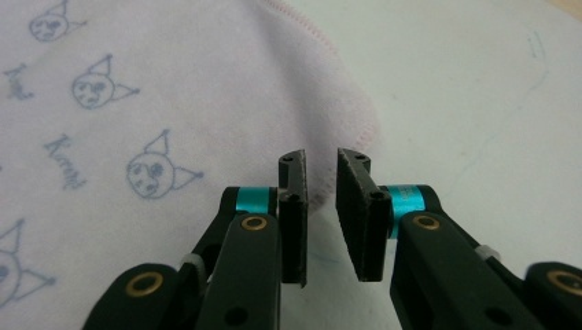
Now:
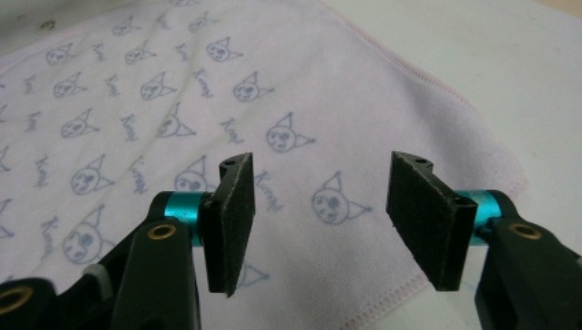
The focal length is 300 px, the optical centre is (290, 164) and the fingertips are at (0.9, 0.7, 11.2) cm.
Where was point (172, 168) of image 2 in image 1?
out of view
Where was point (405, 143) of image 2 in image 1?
[253, 90]
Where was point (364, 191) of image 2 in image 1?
[196, 153]
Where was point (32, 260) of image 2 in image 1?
out of view
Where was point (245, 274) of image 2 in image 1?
[18, 283]
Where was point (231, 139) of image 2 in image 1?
[12, 93]
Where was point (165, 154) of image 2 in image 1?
out of view
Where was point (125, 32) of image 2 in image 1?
out of view
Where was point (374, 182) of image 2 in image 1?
[210, 140]
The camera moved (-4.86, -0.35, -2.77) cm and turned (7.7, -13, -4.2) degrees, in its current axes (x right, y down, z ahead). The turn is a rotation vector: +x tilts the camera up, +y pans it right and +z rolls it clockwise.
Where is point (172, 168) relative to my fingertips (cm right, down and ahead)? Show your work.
Match in image 1: out of view, so can't triangulate
Estimated depth ≈ 17.7 cm
Right of the camera = (x - centre x) × depth / focal length = (172 - 290) × 17.7 / 300 = -7.0 cm
Down from the camera = (y - centre y) × depth / focal length = (168 - 164) × 17.7 / 300 = 0.2 cm
From the fingertips = (right, down, depth) - fingertips = (-7.0, 0.2, 17.7) - (0.9, 0.7, 11.2) = (-7.9, -0.5, 6.5) cm
Would closing now pinch that exact spot? no
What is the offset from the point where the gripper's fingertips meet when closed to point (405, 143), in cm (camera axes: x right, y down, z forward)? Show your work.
Match in image 1: (253, 90)
Lens distortion: small
Corrected for the turn = (253, 90) rotated by (-7.7, 13, 4.2) degrees = (325, 132)
Disparity in x = 325 - 405 = -80 px
Pixels from centre = 325 - 290 = 35 px
Depth = (focal length × move right - pixels from centre × move ahead) / disparity = (300 × (-4.86) - 35 × (-2.77)) / (-80) = (-1458 - (-96.95)) / (-80) = -1361.05 / (-80) = 17.0 cm
Right of the camera = (x - centre x) × depth / focal length = (405 - 290) × 17.0 / 300 = 6.5 cm
Down from the camera = (y - centre y) × depth / focal length = (143 - 164) × 17.0 / 300 = -1.2 cm
From the fingertips = (right, down, depth) - fingertips = (6.5, -1.2, 17.0) - (0.9, 0.7, 11.2) = (5.6, -1.9, 5.8) cm
Would closing now pinch that exact spot? no
